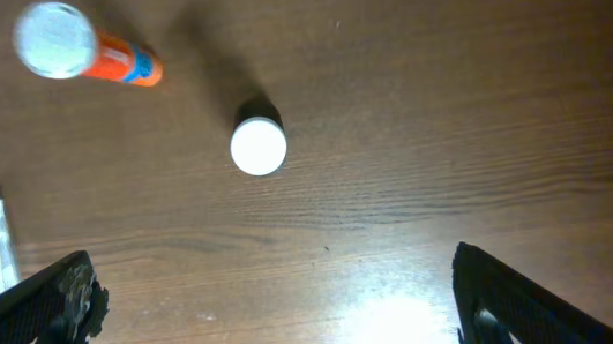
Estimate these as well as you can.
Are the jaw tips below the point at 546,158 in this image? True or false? true
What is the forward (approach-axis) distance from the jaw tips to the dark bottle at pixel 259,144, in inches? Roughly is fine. 4 inches
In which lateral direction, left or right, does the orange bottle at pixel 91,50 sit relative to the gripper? left
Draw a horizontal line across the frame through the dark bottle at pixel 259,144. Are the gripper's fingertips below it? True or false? true
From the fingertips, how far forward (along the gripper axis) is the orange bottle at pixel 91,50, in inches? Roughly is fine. 4 inches
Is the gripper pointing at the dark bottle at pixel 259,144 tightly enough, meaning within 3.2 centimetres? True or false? true
